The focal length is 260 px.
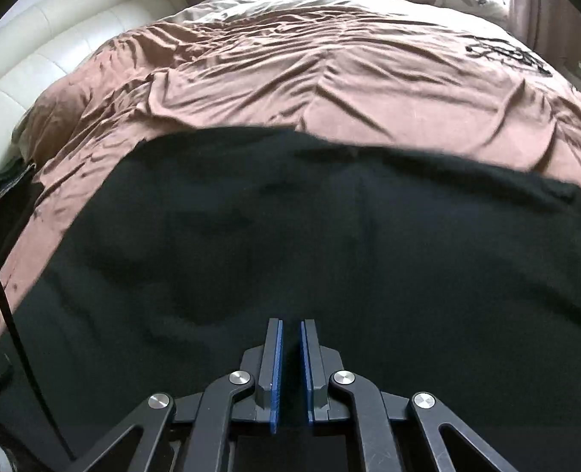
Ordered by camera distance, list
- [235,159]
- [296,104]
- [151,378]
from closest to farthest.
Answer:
[151,378]
[235,159]
[296,104]

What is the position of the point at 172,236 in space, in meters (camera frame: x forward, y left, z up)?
(0.163, 0.074, 0.001)

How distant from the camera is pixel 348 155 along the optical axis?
0.570 ft

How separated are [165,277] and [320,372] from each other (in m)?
0.113

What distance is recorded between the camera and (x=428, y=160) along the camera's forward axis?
0.519 feet

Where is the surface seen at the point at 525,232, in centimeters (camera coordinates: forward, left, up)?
(11.7, -13.7, 0.7)

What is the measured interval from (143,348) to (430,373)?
148 millimetres

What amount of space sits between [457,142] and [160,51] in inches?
29.49

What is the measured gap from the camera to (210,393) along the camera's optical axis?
6.7 cm

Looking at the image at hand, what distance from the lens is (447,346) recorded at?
4.03 inches

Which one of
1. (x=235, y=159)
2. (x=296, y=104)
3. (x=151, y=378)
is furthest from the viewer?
(x=296, y=104)

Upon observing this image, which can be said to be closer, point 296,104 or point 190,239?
point 190,239

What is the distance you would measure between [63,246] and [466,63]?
0.522 metres

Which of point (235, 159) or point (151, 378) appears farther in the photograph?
point (235, 159)

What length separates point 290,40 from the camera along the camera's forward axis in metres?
0.415

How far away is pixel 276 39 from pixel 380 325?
584 mm

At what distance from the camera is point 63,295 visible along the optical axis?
5.86 inches

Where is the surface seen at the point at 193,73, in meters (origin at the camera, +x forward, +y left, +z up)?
(0.419, 0.176, 0.304)

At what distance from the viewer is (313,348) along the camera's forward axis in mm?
93

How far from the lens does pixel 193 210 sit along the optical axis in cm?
16.8

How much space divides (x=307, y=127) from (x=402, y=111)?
9.9 cm

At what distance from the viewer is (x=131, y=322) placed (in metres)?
0.139

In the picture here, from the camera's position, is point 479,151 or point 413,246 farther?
point 479,151
